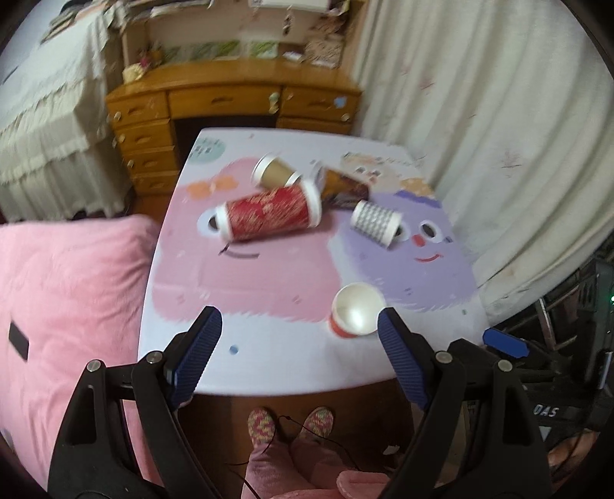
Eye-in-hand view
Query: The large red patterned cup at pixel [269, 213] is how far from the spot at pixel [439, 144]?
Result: about 26.8 inches
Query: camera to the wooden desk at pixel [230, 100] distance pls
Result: about 43.2 inches
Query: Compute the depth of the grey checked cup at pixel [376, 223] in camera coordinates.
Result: about 20.4 inches
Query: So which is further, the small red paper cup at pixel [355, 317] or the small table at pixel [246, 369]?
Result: the small red paper cup
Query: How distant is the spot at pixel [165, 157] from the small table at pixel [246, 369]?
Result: about 57.9 inches
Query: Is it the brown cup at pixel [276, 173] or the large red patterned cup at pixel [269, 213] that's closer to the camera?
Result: the large red patterned cup
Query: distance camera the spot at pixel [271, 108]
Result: about 46.4 inches
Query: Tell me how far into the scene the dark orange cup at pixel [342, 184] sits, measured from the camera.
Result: about 20.7 inches
